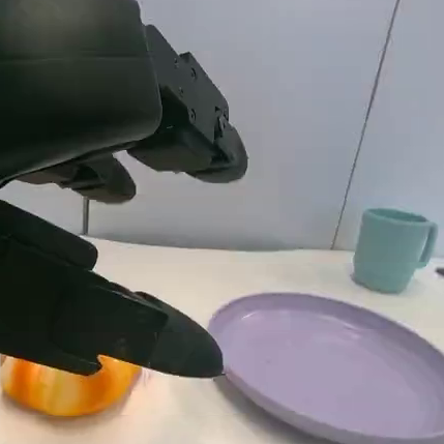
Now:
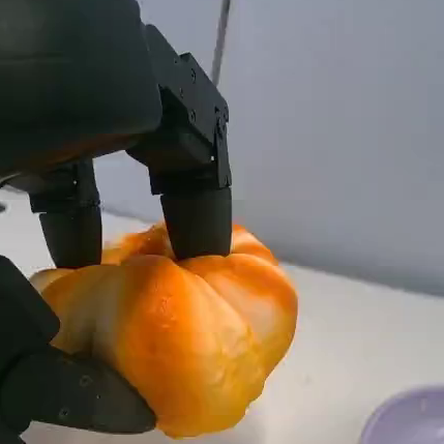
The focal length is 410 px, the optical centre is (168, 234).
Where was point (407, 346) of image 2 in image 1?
[247, 284]
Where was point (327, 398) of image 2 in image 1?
[205, 321]
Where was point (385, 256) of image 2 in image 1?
[229, 229]
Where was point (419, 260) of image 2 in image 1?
[250, 228]
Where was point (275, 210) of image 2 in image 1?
[152, 209]
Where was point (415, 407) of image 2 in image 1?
[248, 311]
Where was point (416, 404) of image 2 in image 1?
[248, 310]
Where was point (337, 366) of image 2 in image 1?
[209, 303]
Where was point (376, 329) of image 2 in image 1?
[228, 278]
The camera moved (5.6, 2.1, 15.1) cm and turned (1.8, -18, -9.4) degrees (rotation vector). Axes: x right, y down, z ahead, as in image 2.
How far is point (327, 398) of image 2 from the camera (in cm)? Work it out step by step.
Same point in image 1: (205, 321)
Lens distortion: small
With the camera's turn undone = (205, 321) rotated by (-1.8, 18, 9.4) degrees = (326, 358)
Parallax in y = 358 - 398 = -40 px
Pixels from centre = 358 - 234 = 124 px
Depth = (focal length · move down - pixels from centre · move ahead) / parallax = (410 · 2.1 - 124 · 15.1) / (-40) = (861 - 1872.4) / (-40) = -1011.4 / (-40) = 25.3 cm
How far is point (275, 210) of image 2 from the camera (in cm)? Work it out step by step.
Same point in image 1: (152, 209)
Lens distortion: small
With the camera's turn undone = (152, 209) rotated by (-1.8, 18, 9.4) degrees = (287, 230)
Parallax in y = 230 - 210 = 20 px
Pixels from centre = 230 - 234 = -4 px
Depth = (focal length · move down - pixels from centre · move ahead) / parallax = (410 · 2.1 - (-4) · 15.1) / 20 = (861 - (-60.4)) / 20 = 921.4 / 20 = 46.1 cm
